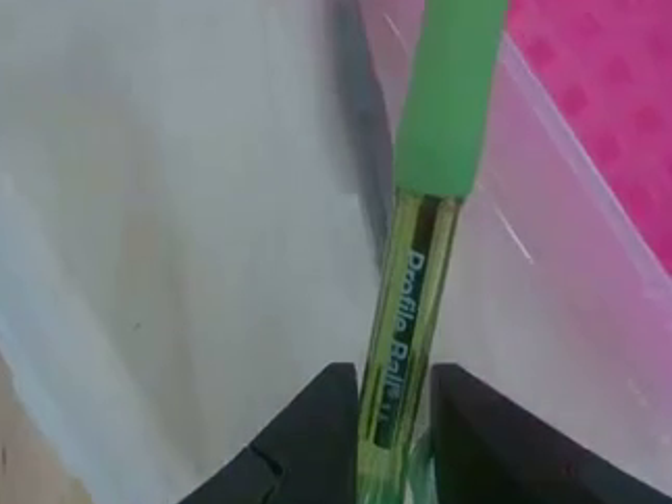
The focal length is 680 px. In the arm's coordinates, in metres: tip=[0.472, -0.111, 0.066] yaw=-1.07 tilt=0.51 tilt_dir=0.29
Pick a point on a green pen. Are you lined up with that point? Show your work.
Green pen: pixel (442, 126)
Spot straight below the gripper: (390, 389)
Offset right in the image ≈ 0.002 m
Offset up in the image ≈ 0.034 m
Image right, in the arm's axes = (cos(yaw), sin(yaw)) = (cos(-1.07), sin(-1.07)) = (0.480, -0.877)
Image up, in the arm's axes = (-sin(yaw), cos(yaw)) = (0.877, 0.480)
Move = offset right · image right + offset up · image up = 0.002 · (0.480, -0.877) + 0.034 · (0.877, 0.480) = (0.031, 0.015) m
New position = tip + move = (0.472, -0.111) + (0.031, 0.015) = (0.503, -0.096) m
Distance to move = √(0.031² + 0.015²) = 0.034 m
Lined up (within 0.02 m)? 0.034 ≥ 0.02, so no
